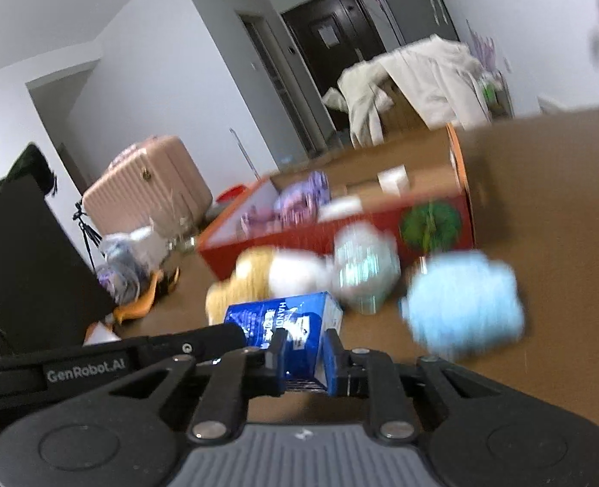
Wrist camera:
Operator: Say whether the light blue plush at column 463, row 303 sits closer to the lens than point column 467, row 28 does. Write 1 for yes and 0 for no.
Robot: 1
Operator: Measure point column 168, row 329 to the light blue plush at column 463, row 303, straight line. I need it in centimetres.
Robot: 36.7 centimetres
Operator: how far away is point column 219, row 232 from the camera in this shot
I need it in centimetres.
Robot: 43.9 centimetres
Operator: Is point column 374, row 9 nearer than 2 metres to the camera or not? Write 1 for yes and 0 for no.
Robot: 0
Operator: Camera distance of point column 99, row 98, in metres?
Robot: 2.927 metres
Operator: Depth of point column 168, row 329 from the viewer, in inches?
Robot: 15.8 inches
